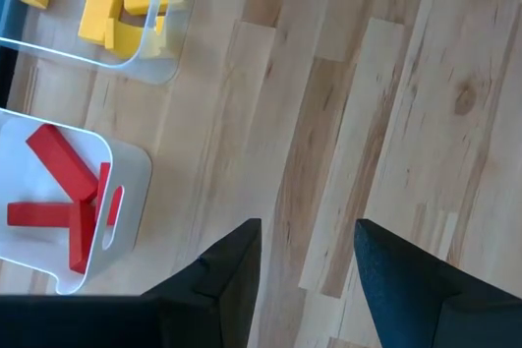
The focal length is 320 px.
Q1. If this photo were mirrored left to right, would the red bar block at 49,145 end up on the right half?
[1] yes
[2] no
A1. [1] yes

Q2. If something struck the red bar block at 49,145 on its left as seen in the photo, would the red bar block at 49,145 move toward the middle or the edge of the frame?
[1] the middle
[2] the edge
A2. [1] the middle

